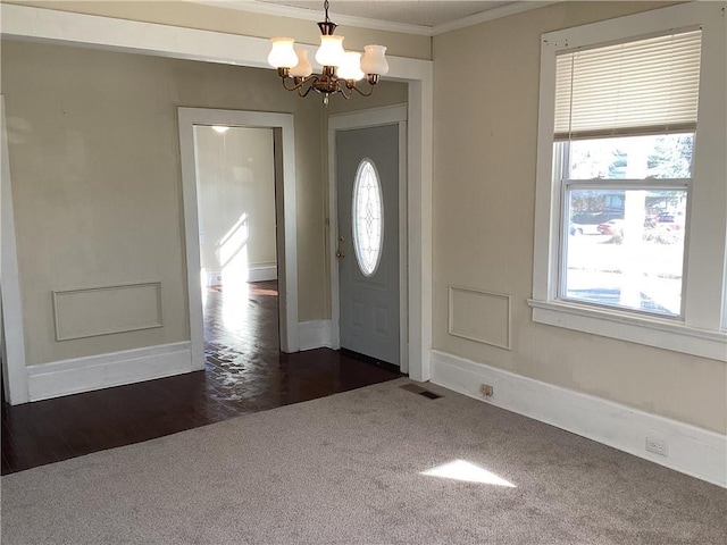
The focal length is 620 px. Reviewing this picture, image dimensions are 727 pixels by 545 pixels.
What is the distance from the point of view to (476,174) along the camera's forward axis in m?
4.33

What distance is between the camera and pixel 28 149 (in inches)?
172

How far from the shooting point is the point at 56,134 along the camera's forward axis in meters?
4.47

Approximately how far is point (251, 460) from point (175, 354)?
192cm

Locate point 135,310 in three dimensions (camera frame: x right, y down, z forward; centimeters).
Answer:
(-184, 31, 498)

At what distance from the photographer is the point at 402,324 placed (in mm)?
5172

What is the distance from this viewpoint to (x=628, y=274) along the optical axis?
3510 mm

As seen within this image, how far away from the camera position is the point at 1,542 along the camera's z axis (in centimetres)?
277

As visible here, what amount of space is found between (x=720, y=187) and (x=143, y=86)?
4033 mm

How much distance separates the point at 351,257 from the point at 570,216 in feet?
7.77

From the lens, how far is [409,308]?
4.95 m

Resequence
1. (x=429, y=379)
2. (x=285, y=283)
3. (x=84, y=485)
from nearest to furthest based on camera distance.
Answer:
(x=84, y=485), (x=429, y=379), (x=285, y=283)

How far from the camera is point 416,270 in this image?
189 inches

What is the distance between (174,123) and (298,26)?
1.61 metres

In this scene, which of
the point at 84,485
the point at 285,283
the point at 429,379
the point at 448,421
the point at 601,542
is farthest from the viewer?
the point at 285,283

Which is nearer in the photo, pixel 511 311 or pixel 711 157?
pixel 711 157

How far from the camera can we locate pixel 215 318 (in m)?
7.34

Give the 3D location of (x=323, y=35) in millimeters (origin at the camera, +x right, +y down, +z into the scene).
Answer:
(-179, -1048, 2727)

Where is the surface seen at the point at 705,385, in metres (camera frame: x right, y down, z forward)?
(1.77, 0.58, 3.18)

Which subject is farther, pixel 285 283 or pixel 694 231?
pixel 285 283

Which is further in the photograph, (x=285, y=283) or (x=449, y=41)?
(x=285, y=283)

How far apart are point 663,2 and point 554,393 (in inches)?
91.0

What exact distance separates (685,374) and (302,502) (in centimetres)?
210
